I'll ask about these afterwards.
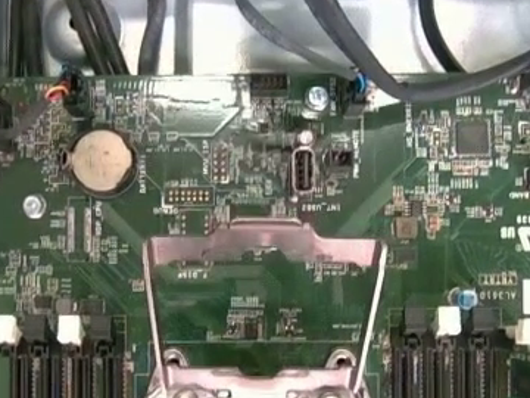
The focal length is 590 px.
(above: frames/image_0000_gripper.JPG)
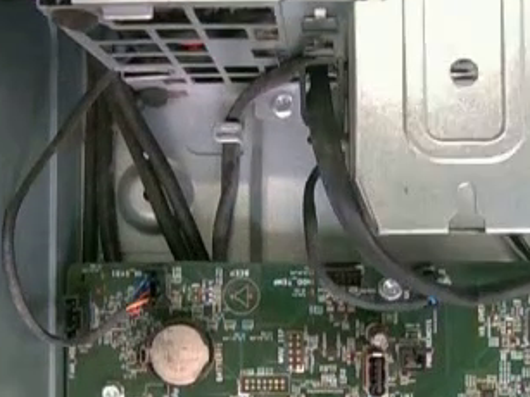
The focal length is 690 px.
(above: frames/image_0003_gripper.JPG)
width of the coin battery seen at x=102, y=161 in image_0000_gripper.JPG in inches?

Somewhere near 0.9 inches.

